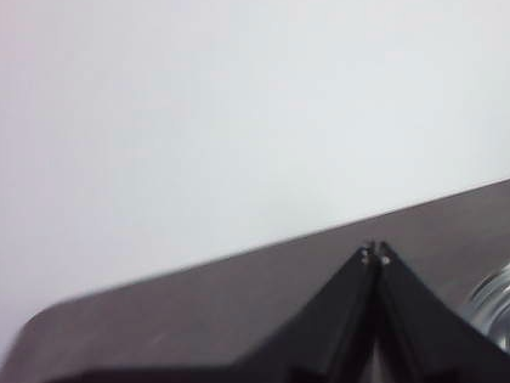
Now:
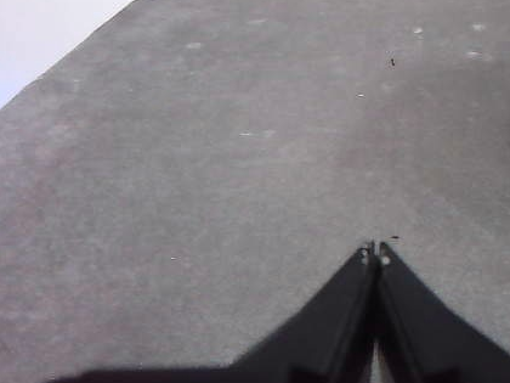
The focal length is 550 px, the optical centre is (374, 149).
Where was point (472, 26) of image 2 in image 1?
hidden
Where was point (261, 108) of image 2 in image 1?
out of view
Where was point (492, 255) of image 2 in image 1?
out of view
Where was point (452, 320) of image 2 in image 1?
on the gripper
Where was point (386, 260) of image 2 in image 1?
on the gripper
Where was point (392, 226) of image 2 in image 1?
out of view
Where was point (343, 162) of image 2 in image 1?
out of view
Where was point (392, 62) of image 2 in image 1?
out of view
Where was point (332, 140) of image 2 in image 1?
out of view
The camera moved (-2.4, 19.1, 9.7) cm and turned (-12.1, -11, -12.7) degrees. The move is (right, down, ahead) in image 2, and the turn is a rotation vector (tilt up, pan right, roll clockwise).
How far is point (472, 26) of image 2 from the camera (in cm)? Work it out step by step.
Same point in image 1: hidden, so can't triangulate
Depth ~ 59.7 cm
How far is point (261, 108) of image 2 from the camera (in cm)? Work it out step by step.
Same point in image 1: out of view, so can't triangulate
Depth ~ 46.7 cm
